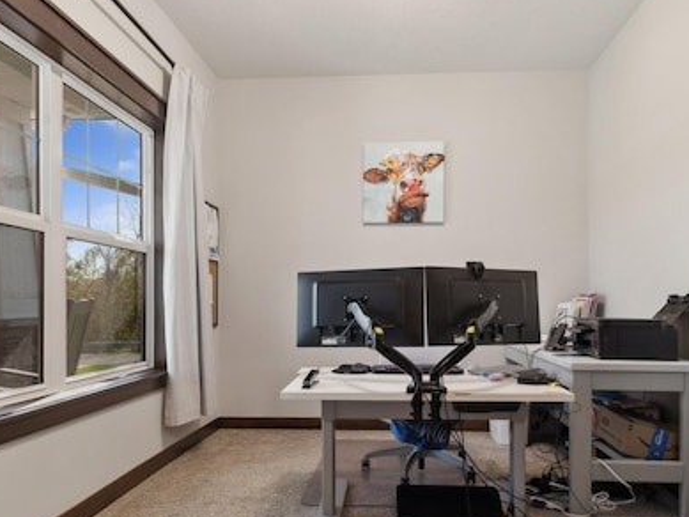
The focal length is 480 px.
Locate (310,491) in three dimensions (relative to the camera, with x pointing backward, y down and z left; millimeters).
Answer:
(-2512, 1278, 178)

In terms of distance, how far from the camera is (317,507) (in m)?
2.32

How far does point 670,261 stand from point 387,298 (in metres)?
1.68

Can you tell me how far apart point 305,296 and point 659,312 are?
6.24ft

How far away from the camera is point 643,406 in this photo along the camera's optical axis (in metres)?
2.50

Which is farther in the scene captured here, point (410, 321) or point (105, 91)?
point (105, 91)

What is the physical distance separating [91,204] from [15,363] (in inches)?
36.9

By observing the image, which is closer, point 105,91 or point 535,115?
point 105,91

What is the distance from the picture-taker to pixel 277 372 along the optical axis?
390 centimetres

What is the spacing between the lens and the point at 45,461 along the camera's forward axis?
2.02 meters

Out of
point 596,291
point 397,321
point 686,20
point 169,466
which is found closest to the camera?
point 397,321

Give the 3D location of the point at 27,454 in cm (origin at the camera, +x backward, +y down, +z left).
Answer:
(-193, 79, 127)

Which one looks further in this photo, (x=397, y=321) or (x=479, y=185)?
(x=479, y=185)

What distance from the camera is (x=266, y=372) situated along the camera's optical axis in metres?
3.90

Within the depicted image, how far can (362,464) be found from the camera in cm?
289

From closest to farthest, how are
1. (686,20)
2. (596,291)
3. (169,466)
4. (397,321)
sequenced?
(397,321)
(686,20)
(169,466)
(596,291)

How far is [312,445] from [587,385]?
1.98 m

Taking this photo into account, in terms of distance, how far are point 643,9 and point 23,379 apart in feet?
12.9

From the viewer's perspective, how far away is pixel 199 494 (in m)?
2.52

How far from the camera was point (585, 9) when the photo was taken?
3040mm

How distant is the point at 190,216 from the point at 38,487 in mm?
1729

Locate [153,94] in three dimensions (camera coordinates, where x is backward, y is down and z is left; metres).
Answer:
(-3.07, -0.98, 1.15)

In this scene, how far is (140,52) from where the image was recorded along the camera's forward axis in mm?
2939
